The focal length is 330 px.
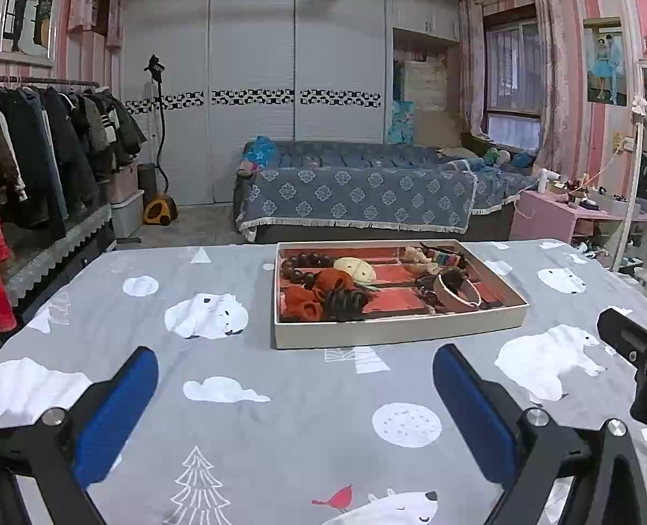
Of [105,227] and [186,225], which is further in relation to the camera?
[186,225]

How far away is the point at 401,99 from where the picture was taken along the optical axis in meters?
3.566

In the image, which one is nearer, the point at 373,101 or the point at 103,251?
the point at 103,251

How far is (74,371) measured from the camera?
0.285m

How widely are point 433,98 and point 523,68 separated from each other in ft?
4.147

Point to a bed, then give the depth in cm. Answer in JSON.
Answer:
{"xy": [358, 197], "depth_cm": 174.5}

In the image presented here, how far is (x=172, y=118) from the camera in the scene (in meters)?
3.124

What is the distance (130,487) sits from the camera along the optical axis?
184 mm

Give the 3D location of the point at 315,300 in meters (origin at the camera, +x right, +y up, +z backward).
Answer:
(-0.009, -0.045, -0.397)

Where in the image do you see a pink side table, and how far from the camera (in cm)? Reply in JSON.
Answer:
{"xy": [575, 218], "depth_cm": 148.7}

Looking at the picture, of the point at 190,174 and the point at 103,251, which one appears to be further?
the point at 190,174

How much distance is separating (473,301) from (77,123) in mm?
2116

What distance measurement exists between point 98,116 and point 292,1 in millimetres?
2471

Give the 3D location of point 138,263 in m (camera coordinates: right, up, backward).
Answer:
(-0.327, -0.005, -0.530)

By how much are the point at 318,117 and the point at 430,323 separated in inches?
137.73

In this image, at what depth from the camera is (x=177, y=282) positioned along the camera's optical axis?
0.487 metres

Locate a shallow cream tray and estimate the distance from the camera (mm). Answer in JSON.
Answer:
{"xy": [396, 331], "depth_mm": 376}

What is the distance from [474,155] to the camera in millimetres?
3223

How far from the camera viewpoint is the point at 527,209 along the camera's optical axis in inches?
72.80

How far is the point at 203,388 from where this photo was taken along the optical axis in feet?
0.992

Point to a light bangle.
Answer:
(458, 292)
